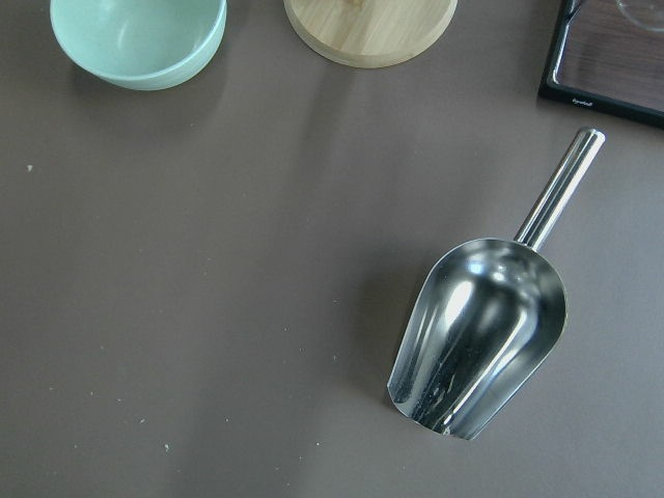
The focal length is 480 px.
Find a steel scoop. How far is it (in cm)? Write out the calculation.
Location: (490, 313)
Edges: (460, 245), (566, 315)
Span in pixels = sqrt((566 - 460)^2 + (315 - 245)^2) = 127 px
Real span ≈ 8.3 cm
Depth = focal length * real span / span in pixels = 480 * 8.3 / 127 = 31.4 cm
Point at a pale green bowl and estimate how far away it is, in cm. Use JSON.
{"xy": [137, 44], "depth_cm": 40.7}
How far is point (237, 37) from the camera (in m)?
0.413
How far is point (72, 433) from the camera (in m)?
0.361
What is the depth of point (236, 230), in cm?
38.3
